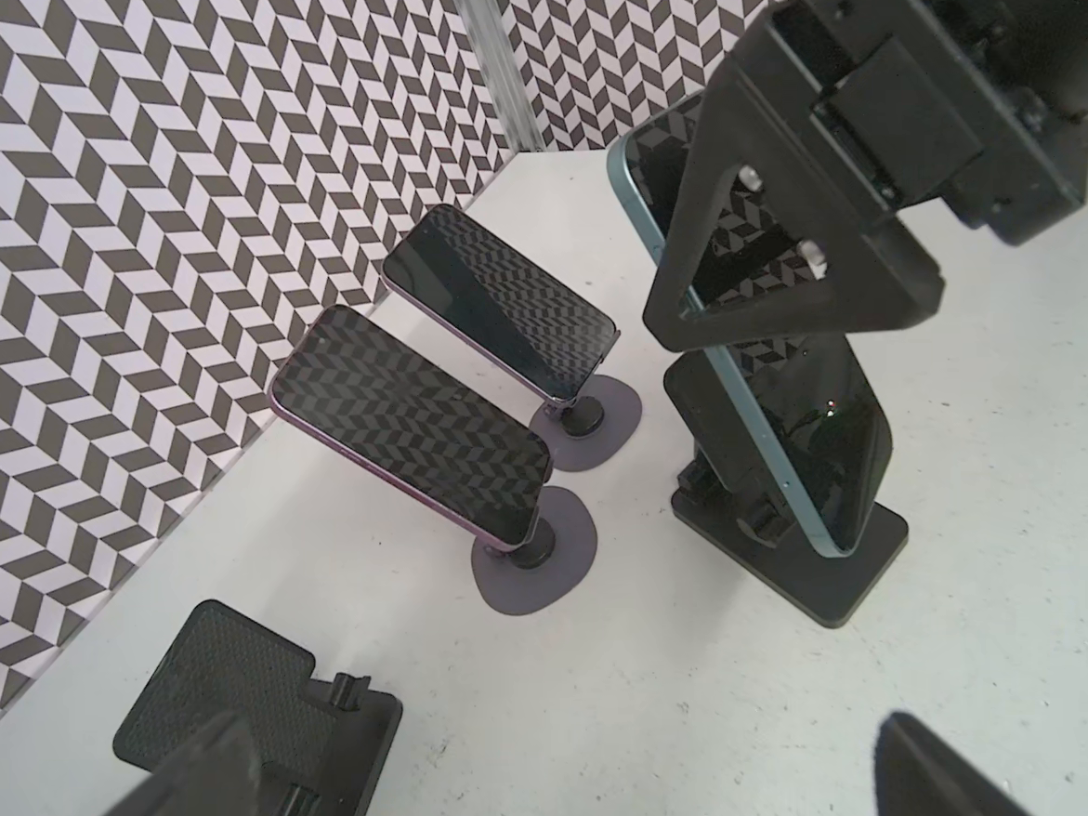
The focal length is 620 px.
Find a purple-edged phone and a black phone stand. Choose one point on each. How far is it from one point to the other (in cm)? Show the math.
Purple-edged phone: at (358, 388), depth: about 31.7 cm
Black phone stand: at (327, 724), depth: about 33.1 cm
Gap in the image plane: about 16.9 cm
Depth gap = 33.1 - 31.7 = 1.4 cm
Straight-line distance = sqrt(gap in the image plane^2 + depth gap^2) = sqrt(16.9^2 + 1.4^2) = 17.0 cm
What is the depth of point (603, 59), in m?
0.72
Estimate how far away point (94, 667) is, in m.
0.46
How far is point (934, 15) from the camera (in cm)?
11.2
